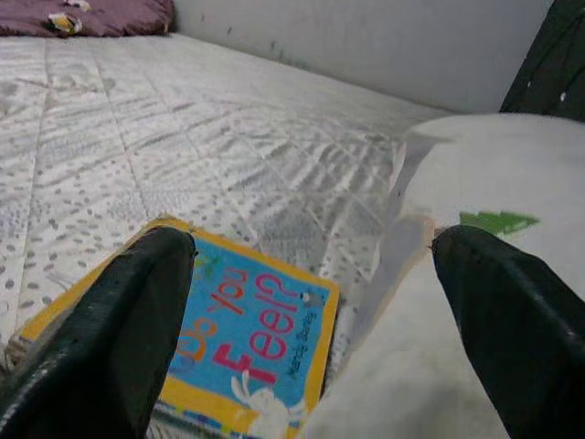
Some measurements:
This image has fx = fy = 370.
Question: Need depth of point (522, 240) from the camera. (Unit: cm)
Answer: 21.2 cm

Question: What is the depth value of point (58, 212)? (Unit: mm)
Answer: 349 mm

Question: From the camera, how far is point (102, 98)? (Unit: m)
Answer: 0.653 m

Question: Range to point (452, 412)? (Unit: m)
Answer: 0.157 m

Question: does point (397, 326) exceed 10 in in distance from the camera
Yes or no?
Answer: no

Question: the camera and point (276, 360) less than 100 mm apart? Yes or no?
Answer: no

